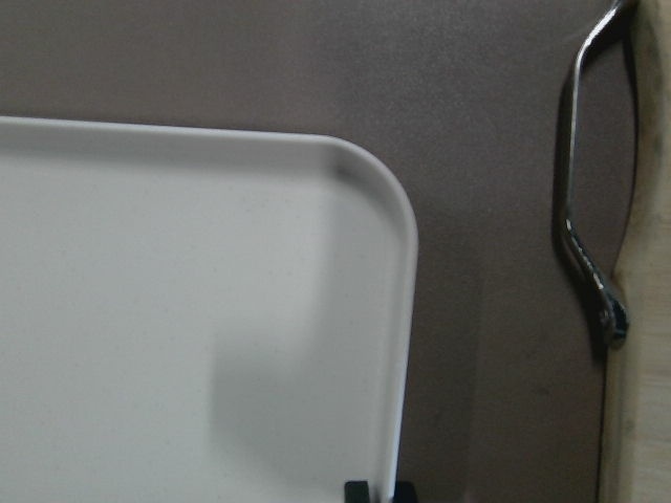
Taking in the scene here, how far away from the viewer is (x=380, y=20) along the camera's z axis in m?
0.167

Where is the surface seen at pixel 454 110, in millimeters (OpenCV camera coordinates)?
(39, -46, 160)

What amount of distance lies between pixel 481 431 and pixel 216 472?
0.087 m

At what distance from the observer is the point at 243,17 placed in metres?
0.174

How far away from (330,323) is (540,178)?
8.2cm

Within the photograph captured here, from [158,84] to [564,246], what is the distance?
0.150m

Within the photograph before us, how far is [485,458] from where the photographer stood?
0.149 m

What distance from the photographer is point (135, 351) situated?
167mm

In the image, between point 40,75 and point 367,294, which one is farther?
point 40,75

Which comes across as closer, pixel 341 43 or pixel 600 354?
pixel 600 354

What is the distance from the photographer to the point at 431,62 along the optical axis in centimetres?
16.3

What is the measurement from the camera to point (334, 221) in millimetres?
163

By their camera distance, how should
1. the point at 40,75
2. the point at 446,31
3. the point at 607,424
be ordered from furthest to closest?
the point at 40,75 → the point at 446,31 → the point at 607,424

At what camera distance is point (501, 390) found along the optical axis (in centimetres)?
15.0

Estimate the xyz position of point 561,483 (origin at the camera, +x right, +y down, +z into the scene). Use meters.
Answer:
(0.068, 0.070, 0.145)

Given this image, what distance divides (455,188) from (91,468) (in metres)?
0.155

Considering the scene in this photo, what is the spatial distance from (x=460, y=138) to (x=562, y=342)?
72 mm

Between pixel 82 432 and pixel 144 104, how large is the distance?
0.386 feet

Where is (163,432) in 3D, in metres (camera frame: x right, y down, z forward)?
(-0.059, 0.062, 0.163)

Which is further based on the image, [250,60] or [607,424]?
[250,60]

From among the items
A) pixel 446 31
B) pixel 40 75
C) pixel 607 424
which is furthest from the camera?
pixel 40 75

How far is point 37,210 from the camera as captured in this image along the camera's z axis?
0.583 feet

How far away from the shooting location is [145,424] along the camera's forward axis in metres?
0.164
